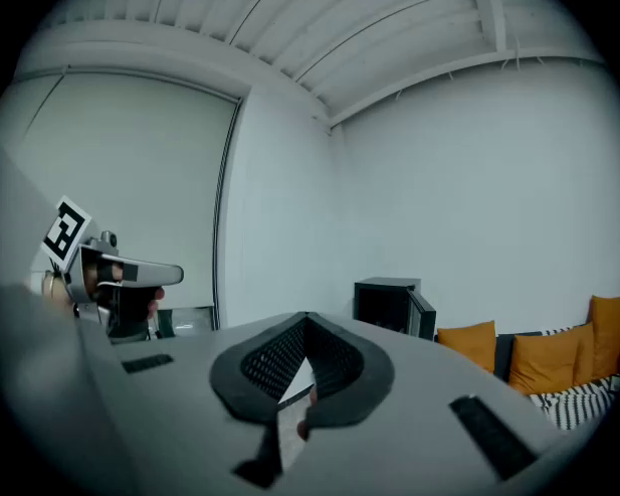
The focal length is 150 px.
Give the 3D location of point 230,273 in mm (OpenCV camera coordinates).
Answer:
(-430, 139, 765)

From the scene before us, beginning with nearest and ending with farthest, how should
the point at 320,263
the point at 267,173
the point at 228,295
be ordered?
the point at 228,295, the point at 267,173, the point at 320,263

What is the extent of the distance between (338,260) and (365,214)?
0.49 metres

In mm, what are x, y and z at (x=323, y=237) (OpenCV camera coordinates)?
(114, -88, 1311)

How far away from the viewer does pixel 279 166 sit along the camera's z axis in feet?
3.41

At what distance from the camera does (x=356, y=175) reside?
136.5cm

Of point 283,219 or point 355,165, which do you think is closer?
point 283,219

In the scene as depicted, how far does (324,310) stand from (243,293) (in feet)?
2.41

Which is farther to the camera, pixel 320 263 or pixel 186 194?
pixel 320 263

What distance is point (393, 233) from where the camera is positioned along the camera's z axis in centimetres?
112.6

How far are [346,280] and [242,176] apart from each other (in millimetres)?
1173

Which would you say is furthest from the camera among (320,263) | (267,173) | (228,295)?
(320,263)

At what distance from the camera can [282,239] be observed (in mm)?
1027

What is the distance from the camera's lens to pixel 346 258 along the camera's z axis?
1375 millimetres

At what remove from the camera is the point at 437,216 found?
885mm

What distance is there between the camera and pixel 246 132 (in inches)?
33.49

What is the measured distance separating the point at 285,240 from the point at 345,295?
29.87 inches

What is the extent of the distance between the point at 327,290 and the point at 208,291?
0.92 m

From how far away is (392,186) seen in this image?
1.12 metres

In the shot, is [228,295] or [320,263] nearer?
[228,295]

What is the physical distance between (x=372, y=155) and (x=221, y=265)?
1.53 metres

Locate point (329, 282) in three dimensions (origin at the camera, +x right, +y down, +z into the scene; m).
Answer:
(0.170, 0.305, 1.330)

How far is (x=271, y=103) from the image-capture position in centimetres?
99.3
